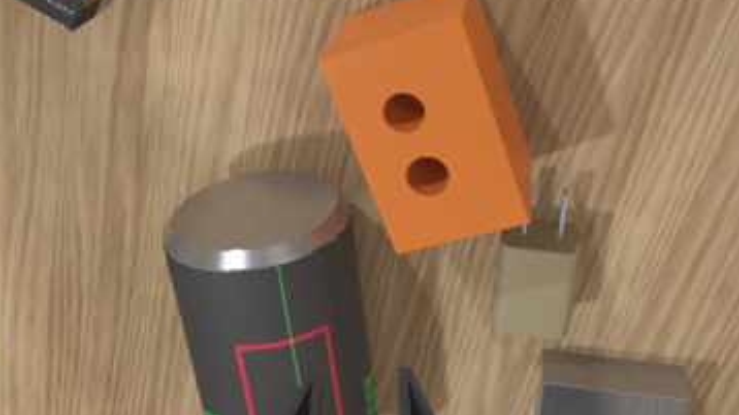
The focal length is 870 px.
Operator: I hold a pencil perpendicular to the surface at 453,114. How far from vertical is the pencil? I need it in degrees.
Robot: 0
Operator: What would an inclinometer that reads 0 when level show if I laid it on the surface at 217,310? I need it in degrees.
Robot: 12
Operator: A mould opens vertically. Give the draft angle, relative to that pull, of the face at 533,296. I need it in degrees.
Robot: 90
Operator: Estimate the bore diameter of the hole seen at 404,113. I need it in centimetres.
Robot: 1.3
